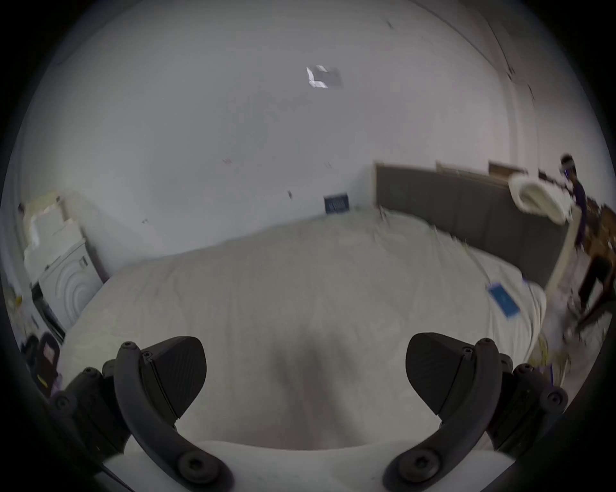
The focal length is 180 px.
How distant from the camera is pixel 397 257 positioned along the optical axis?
2.031 ft

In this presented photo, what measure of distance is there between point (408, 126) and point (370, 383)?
1.64 m

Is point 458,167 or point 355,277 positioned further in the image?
point 458,167

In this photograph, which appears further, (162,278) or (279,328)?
(162,278)

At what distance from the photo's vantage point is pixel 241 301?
0.52 metres

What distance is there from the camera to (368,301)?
470mm

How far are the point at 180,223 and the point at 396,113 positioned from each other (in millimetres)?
1705

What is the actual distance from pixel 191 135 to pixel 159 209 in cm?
48.4

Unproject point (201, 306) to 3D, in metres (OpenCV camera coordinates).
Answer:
(-0.350, 0.197, 0.508)

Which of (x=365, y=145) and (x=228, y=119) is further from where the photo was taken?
(x=365, y=145)

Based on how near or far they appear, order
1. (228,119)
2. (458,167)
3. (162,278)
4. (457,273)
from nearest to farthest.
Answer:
(457,273) → (162,278) → (228,119) → (458,167)

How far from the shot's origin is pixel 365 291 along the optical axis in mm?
504

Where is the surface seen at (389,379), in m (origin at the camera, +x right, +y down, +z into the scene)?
(0.161, 0.264, 0.276)

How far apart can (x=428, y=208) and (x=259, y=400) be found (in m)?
0.95

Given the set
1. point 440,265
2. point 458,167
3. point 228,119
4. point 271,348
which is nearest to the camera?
point 271,348

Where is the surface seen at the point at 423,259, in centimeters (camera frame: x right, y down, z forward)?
(41.8, 4.7, 58.1)

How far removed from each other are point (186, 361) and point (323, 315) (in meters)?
0.42

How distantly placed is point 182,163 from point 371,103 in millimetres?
1284

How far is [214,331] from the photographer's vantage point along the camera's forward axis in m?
0.42

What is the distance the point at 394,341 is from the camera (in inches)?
13.80

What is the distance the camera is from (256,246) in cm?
86.0

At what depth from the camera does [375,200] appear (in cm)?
116.7

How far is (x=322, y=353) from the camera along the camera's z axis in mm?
355
